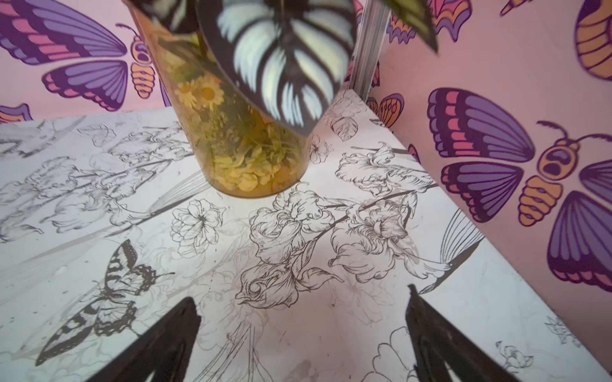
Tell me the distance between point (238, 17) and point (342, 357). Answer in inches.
From point (238, 17) to point (342, 357) it is 8.1 in.
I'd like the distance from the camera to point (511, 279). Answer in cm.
The distance between the lens and point (511, 279) is 20.7 cm.
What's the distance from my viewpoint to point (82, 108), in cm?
Seen from the camera, point (82, 108) lies at a depth of 36.4 cm.
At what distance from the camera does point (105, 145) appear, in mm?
Seen from the camera, point (105, 145) lies at a depth of 302 mm.
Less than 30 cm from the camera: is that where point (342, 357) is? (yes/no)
yes
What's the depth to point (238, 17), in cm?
The range from the camera to point (238, 17) is 8.2 cm.
